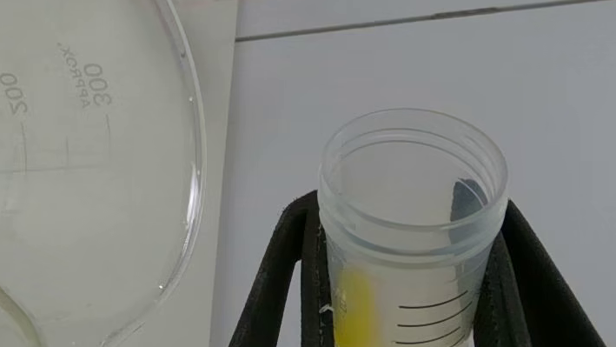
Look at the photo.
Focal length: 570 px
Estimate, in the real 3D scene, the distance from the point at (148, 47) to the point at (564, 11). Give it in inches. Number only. 11.1
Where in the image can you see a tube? (410, 319)
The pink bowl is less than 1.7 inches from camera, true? Not in the image
